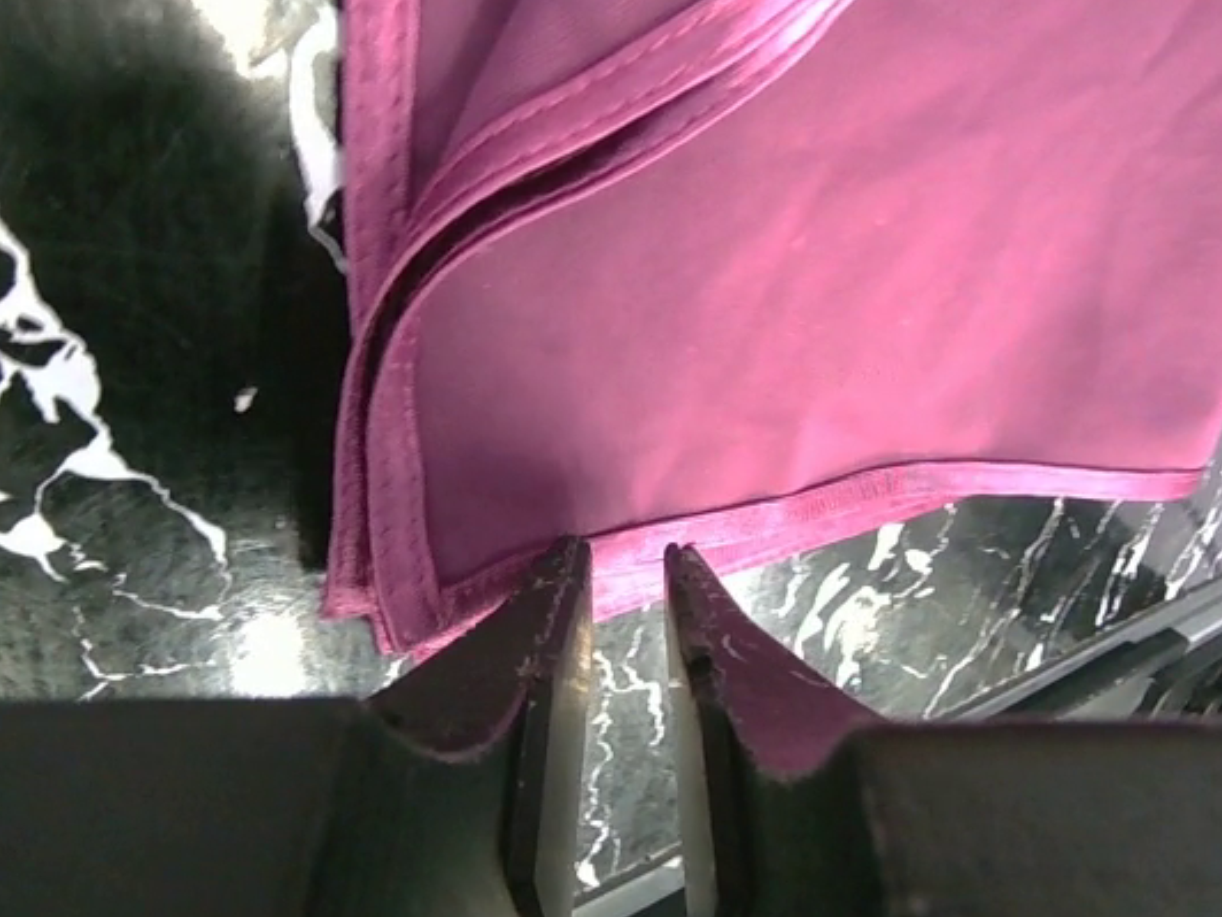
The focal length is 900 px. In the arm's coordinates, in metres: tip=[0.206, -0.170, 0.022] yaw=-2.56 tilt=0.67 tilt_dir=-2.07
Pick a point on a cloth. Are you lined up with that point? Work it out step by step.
Cloth: at (791, 219)
Spot straight below the gripper: (594, 526)
Gap right in the picture ≈ 0.040 m
Gap up in the picture ≈ 0.048 m
Picture right, in the arm's axes = (cos(yaw), sin(yaw)) = (cos(-2.56), sin(-2.56)) = (-0.836, -0.549)
Picture up, in the arm's axes = (-sin(yaw), cos(yaw)) = (0.549, -0.836)
Move = gap right × picture right + gap up × picture up = 0.040 × (-0.836, -0.549) + 0.048 × (0.549, -0.836) = (-0.007, -0.062) m
Target = tip + move = (0.206, -0.170) + (-0.007, -0.062) = (0.199, -0.232) m
Distance to move = √((-0.007)² + (-0.062)²) = 0.062 m
Lined up (within 0.02 m)? 0.062 ≥ 0.02, so no
